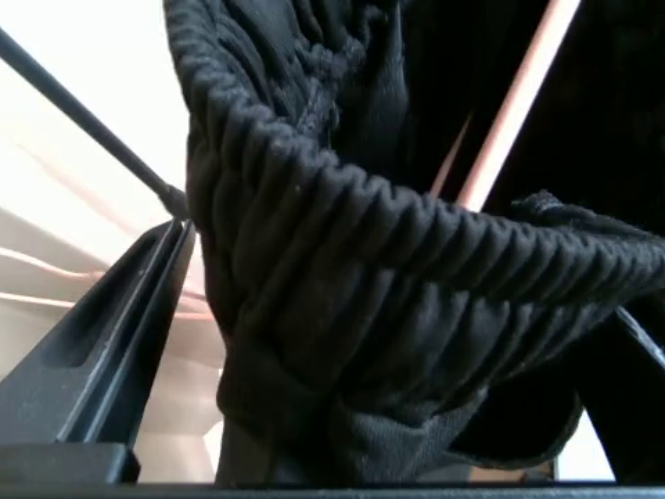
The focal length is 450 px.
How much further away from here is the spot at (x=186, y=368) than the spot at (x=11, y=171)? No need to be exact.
46cm.
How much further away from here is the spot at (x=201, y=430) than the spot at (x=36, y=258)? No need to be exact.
49cm.
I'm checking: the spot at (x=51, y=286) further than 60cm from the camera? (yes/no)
Yes.
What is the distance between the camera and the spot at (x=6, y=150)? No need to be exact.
69cm.
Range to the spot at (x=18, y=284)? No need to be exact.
71cm.
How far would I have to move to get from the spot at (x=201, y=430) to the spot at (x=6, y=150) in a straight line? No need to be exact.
85cm.
